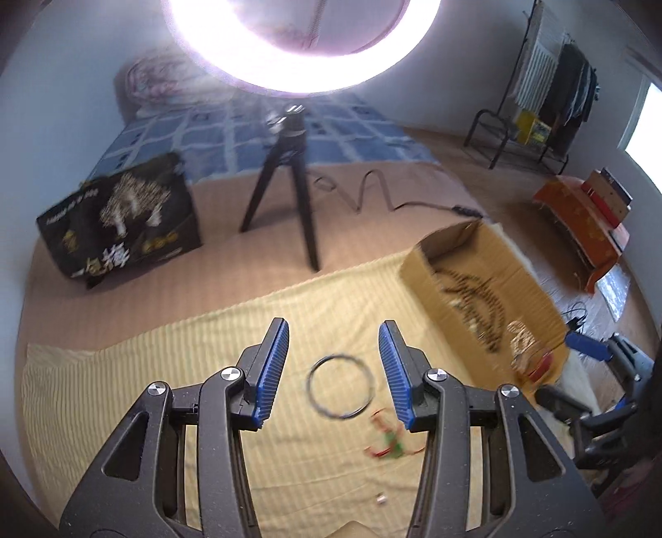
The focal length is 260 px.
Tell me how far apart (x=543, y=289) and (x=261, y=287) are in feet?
1.34

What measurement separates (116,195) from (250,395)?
0.980 ft

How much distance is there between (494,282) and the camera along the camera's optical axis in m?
0.35

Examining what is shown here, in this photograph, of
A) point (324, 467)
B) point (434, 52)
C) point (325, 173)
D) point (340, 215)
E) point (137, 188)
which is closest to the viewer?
point (324, 467)

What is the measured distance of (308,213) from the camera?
301 millimetres

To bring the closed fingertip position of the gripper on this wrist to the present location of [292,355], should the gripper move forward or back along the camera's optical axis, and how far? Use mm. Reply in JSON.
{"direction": "forward", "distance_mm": 127}

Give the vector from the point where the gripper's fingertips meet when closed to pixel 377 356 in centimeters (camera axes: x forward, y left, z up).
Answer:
(13.8, -5.2, -7.2)

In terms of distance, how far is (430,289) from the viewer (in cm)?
27.9

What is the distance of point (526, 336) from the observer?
0.29 meters

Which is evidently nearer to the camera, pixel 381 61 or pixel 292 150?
pixel 381 61

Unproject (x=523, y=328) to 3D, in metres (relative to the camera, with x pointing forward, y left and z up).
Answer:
(0.304, -0.297, -0.104)

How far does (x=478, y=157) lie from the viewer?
5.185 feet

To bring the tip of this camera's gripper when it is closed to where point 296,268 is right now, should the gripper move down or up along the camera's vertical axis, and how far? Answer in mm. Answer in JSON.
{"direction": "up", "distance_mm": 25}

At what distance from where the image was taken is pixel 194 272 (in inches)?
12.05

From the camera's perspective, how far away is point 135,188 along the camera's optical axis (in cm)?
22.7

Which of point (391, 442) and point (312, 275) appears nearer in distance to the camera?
point (391, 442)

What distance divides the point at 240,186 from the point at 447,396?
453mm

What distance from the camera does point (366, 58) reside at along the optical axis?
0.18m

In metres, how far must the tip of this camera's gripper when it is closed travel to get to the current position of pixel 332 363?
0.15

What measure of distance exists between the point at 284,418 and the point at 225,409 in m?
0.19

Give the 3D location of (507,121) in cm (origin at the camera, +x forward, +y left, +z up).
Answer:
(138.4, -134.7, 106.5)

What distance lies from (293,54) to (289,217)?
0.26 metres

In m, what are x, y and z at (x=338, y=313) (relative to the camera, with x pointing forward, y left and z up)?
(0.297, -0.008, -0.062)

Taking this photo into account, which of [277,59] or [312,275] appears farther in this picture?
[312,275]

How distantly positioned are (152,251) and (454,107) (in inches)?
85.21

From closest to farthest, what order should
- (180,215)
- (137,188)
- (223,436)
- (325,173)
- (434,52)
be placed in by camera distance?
(223,436) → (137,188) → (180,215) → (325,173) → (434,52)

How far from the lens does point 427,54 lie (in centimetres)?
120.9
